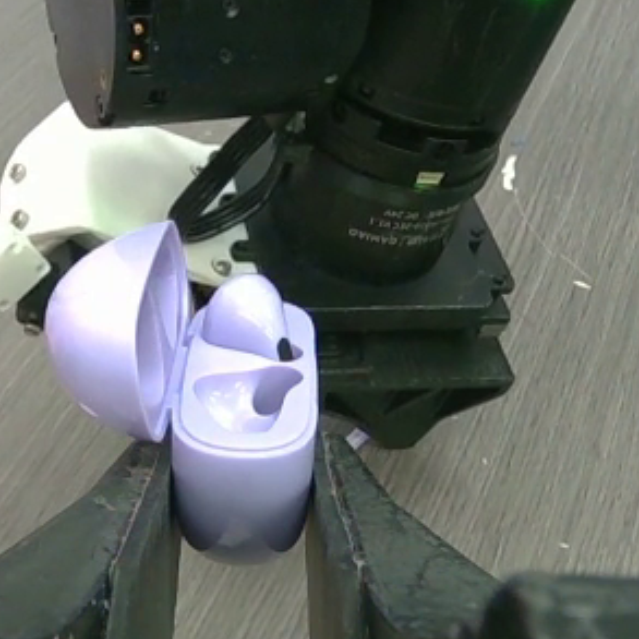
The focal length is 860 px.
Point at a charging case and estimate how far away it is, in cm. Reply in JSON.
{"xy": [236, 408], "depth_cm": 12.1}
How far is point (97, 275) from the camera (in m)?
0.120
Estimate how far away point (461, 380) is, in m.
0.261
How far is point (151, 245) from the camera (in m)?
0.129
